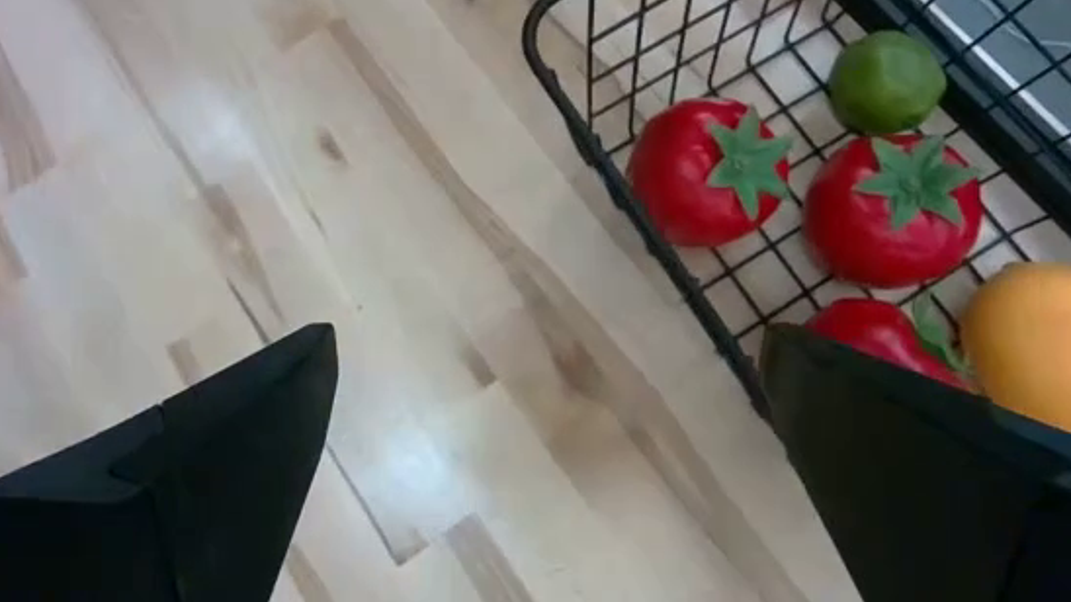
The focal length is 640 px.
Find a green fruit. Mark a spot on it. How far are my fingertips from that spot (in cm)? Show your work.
Where the fingertips would meet: pixel (565, 357), depth ≈ 10.9 cm
Green fruit: pixel (890, 81), depth ≈ 29.5 cm
Ahead = object depth − fingertip depth = 29.5 − 10.9 = 18.6 cm
Right of the fingertips ≈ 17.0 cm
Down from the fingertips ≈ -9.7 cm
Total distance = √(ahead² + right² + down²) = √(18.6² + 17.0² + (-9.7)²) = 27.0 cm
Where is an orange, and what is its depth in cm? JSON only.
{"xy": [1050, 350], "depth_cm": 25.0}
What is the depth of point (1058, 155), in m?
0.302
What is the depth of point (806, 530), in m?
0.287
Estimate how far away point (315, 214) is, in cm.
33.7
